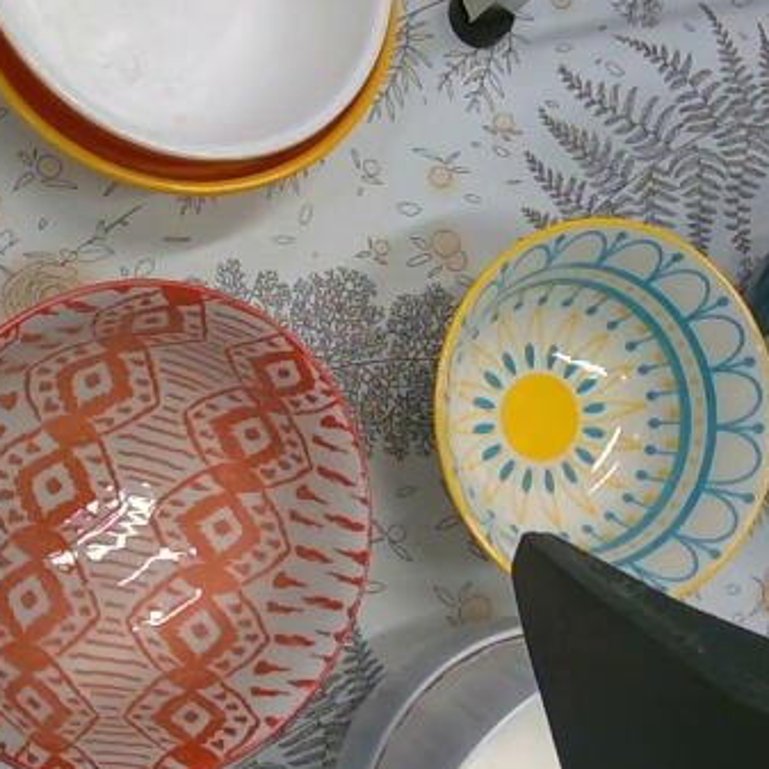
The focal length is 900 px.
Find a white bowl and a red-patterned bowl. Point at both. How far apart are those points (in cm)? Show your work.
White bowl: at (211, 21), depth ≈ 27.8 cm
Red-patterned bowl: at (154, 450), depth ≈ 25.0 cm
Offset across the image ≈ 13.4 cm
Depth offset = 27.8 - 25.0 = 2.8 cm
Total distance = sqrt(offset across the image^2 + depth offset^2) = sqrt(13.4^2 + 2.8^2) = 13.7 cm
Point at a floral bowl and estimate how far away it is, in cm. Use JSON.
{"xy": [605, 389], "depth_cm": 32.1}
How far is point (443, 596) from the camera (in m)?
0.317
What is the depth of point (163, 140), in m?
0.230
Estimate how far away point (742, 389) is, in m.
0.293
